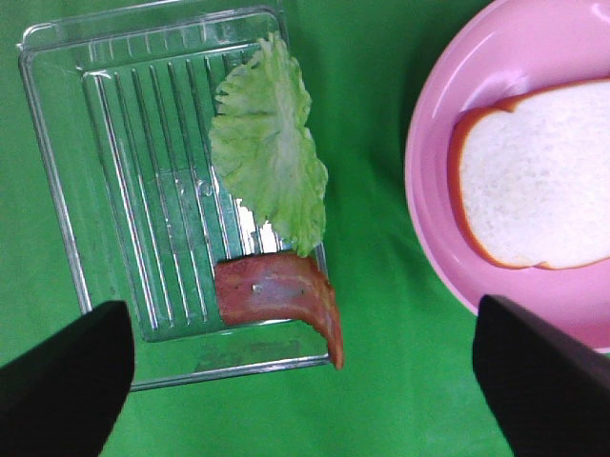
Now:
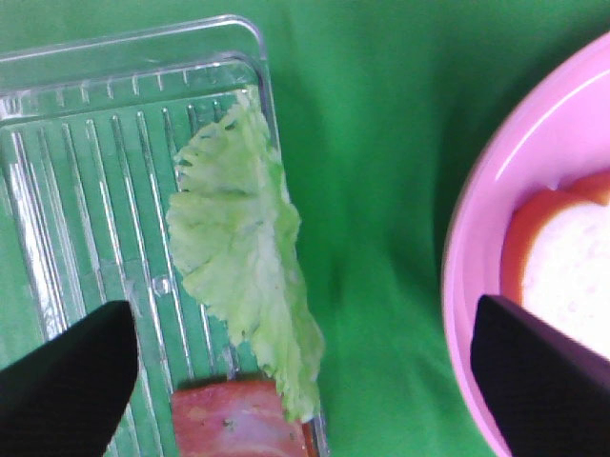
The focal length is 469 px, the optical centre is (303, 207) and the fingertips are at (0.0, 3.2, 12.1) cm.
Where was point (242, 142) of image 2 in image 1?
[264, 75]
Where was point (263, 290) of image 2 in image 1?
[281, 182]
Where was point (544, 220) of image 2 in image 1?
[472, 124]
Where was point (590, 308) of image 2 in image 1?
[506, 185]
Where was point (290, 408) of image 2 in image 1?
[303, 250]
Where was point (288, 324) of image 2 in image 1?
[300, 200]
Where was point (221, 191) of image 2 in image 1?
[249, 113]
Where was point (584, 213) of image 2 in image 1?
[499, 118]
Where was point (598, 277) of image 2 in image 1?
[509, 162]
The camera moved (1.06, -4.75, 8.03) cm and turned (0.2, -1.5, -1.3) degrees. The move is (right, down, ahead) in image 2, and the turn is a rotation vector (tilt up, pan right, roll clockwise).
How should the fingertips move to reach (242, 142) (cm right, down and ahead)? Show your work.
Match in image 1: (264, 75)
Lens distortion: small
With the camera's turn undone = (264, 75) rotated by (-0.2, 1.5, 1.3) degrees = (279, 76)
Disparity in y = 76 − 142 = -66 px
Pixels from centre = 76 − 207 = -131 px
Depth = (focal length × move down − pixels from centre × move ahead) / disparity = (469 × (-4.75) − (-131) × 8.03) / (-66) = (-2227.75 − (-1051.93)) / (-66) = -1175.82 / (-66) = 17.8 cm
Right of the camera = (x − centre x) × depth / focal length = (242 − 303) × 17.8 / 469 = -2.3 cm
Down from the camera = (y − centre y) × depth / focal length = (142 − 207) × 17.8 / 469 = -2.5 cm
From the fingertips = (right, down, depth) − fingertips = (-2.3, -2.5, 17.8) − (0.0, 3.2, 12.1) = (-2.3, -5.7, 5.7) cm
Between the fingers? no
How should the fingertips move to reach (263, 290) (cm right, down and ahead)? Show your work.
Match in image 1: (281, 182)
Lens distortion: small
With the camera's turn undone = (281, 182) rotated by (-0.2, 1.5, 1.3) degrees = (294, 183)
Disparity in y = 183 − 290 = -107 px
Pixels from centre = 183 − 207 = -24 px
Depth = (focal length × move down − pixels from centre × move ahead) / disparity = (469 × (-4.75) − (-24) × 8.03) / (-107) = (-2227.75 − (-192.72)) / (-107) = -2035.03 / (-107) = 19.0 cm
Right of the camera = (x − centre x) × depth / focal length = (263 − 303) × 19.0 / 469 = -1.6 cm
Down from the camera = (y − centre y) × depth / focal length = (290 − 207) × 19.0 / 469 = 3.4 cm
From the fingertips = (right, down, depth) − fingertips = (-1.6, 3.4, 19.0) − (0.0, 3.2, 12.1) = (-1.6, 0.2, 6.9) cm
Between the fingers? no
